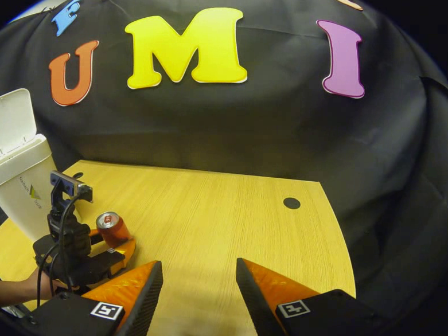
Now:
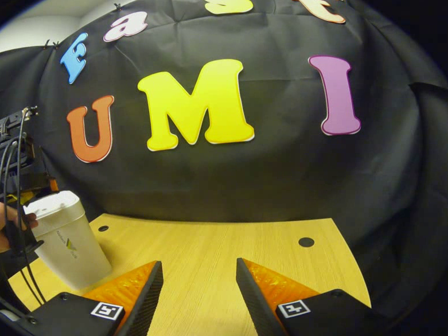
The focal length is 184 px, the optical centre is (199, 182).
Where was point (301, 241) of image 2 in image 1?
[286, 201]
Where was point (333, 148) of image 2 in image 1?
[332, 108]
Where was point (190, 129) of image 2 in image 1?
[175, 67]
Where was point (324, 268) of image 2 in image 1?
[309, 235]
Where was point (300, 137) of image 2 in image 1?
[298, 88]
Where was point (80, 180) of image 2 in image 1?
[56, 125]
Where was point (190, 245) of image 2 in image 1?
[165, 193]
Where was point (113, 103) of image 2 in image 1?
[97, 47]
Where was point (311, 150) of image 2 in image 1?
[308, 104]
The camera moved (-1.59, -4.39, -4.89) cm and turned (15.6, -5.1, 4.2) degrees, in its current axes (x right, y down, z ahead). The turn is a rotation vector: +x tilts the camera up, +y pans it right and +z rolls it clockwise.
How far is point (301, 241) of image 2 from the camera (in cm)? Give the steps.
Match in image 1: (286, 201)
Lens distortion: too large to triangulate
Estimated depth ≈ 50.1 cm
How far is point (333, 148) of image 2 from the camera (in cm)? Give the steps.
Match in image 1: (332, 108)
Lens distortion: too large to triangulate
Estimated depth ≈ 45.6 cm
